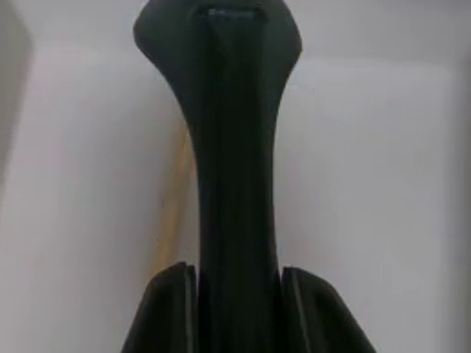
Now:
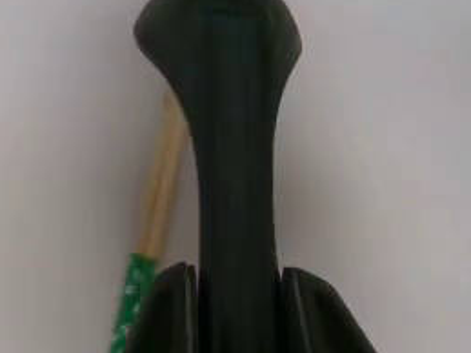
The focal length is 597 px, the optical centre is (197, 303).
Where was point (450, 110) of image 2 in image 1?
[375, 202]
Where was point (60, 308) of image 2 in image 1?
out of view
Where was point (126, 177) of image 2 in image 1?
[136, 261]
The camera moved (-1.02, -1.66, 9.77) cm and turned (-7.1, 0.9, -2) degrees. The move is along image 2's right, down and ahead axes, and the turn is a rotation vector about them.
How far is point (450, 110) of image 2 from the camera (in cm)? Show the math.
In image 1: (375, 202)
Lens distortion: small
Without the rotation = (375, 202) rotated by (7.1, -0.9, 2) degrees = (375, 131)
Disparity in x = 375 − 450 = -75 px
Pixels from centre = 375 − 197 = 178 px
Depth = (focal length × move right − pixels from centre × move ahead) ÷ disparity = (597 × (-1.02) − 178 × 9.77) ÷ (-75) = (-608.94 − 1739.06) ÷ (-75) = -2348 ÷ (-75) = 31.3 cm
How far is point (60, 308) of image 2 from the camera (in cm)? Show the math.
In image 1: out of view, so can't triangulate
Estimated depth ≈ 30.6 cm
